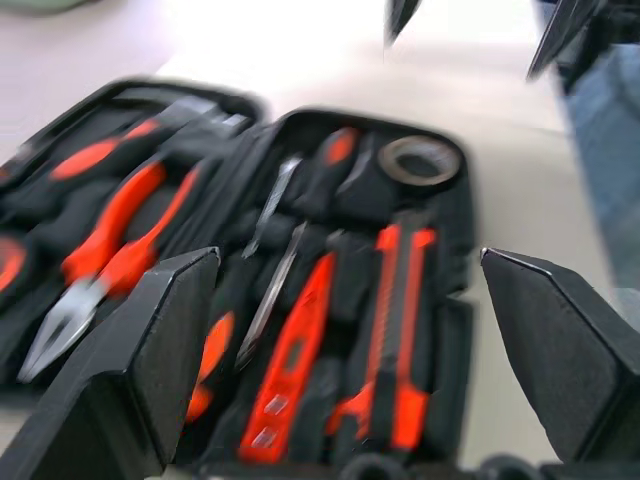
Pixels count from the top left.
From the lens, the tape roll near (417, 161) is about 0.271 m away.
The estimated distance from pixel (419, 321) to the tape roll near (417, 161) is 0.125 m.
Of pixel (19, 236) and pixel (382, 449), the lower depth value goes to pixel (382, 449).
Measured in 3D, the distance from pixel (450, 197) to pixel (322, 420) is 0.153 m.
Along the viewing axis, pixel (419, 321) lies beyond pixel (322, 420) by 0.030 m.
